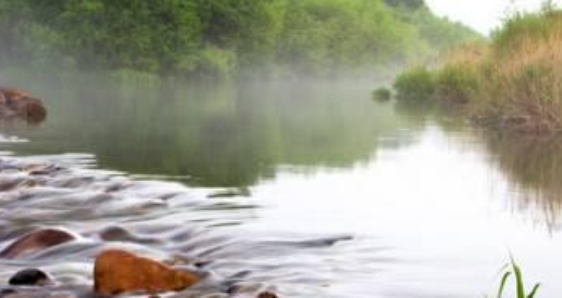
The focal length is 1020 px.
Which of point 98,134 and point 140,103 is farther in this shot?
point 140,103

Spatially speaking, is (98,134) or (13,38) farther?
(13,38)

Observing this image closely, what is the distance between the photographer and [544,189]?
15.3 m

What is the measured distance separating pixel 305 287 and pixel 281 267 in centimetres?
91

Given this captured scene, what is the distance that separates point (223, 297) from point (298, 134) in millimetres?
19099

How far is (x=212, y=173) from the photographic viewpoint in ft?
57.0

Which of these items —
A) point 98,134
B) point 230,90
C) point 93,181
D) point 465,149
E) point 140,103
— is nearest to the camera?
point 93,181

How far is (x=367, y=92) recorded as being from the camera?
6483cm

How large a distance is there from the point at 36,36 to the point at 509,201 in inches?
2265

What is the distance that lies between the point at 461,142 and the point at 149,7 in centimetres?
4878

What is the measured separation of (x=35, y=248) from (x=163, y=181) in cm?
558

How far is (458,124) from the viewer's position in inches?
1152

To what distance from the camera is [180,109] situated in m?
38.5

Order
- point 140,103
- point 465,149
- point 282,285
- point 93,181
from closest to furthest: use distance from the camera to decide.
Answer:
point 282,285
point 93,181
point 465,149
point 140,103

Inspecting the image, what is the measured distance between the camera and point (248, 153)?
835 inches

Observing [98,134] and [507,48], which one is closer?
[98,134]

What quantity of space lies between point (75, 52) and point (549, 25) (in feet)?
133

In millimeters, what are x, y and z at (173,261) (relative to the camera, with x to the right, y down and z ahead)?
(-1026, 1074, 9884)

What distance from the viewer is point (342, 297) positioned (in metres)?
8.33

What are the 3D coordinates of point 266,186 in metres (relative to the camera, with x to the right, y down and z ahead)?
(-0.22, 0.57, 15.77)

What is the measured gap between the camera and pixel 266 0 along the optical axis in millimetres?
75049

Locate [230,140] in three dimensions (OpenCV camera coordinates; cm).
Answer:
(-120, -20, 2452)

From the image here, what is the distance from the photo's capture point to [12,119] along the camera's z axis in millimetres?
30509
